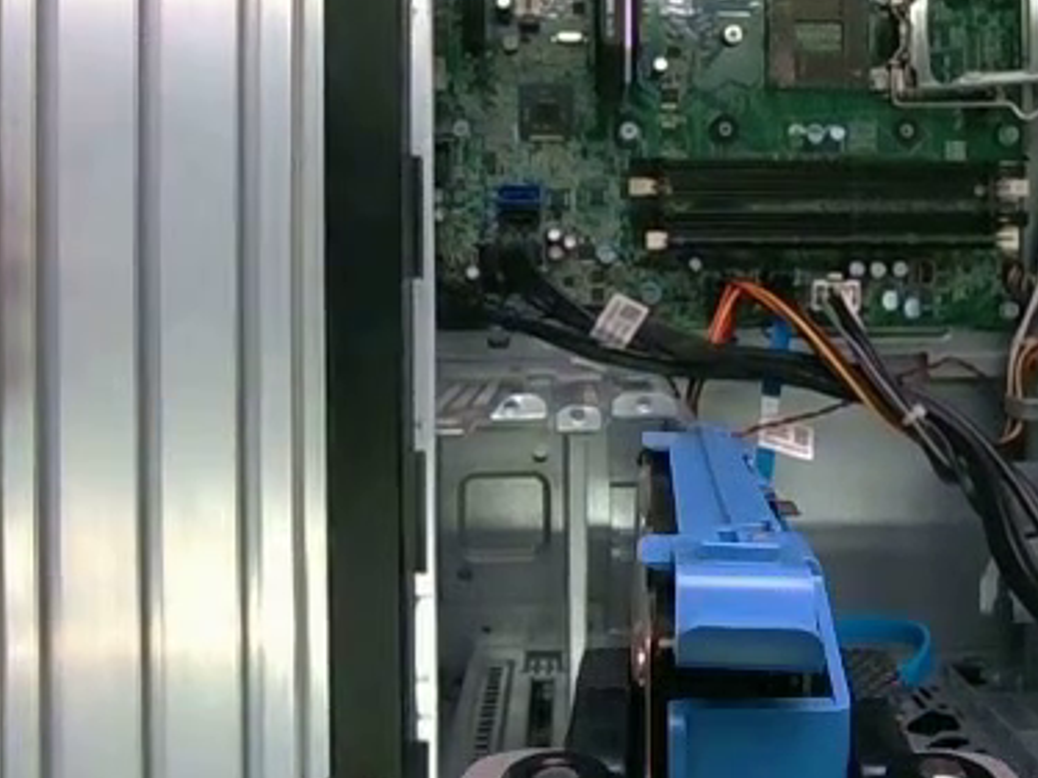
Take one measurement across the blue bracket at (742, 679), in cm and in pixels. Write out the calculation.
True span ~ 1.9 cm
Endpoints: (679, 685), (839, 672)
Apparent span = sqrt((839 - 679)**2 + (685 - 672)**2) = 161 px
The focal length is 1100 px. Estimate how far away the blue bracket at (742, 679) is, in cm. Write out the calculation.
Depth = focal length * true span / apparent span = 1100 * 1.9 / 161 = 13.0 cm
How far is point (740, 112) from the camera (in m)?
0.444
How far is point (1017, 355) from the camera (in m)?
0.440
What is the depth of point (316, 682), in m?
0.447
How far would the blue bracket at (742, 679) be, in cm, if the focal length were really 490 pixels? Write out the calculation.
Depth = focal length * true span / apparent span = 490 * 1.9 / 161 = 5.8 cm
